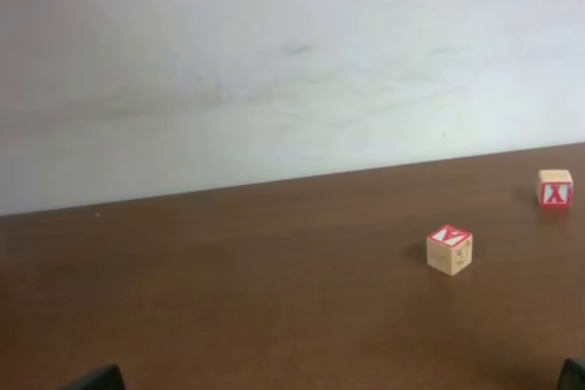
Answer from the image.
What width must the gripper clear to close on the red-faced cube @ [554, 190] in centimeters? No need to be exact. 3 centimeters
